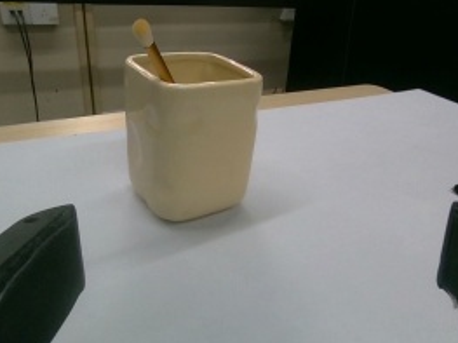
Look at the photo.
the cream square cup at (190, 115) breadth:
4 inches
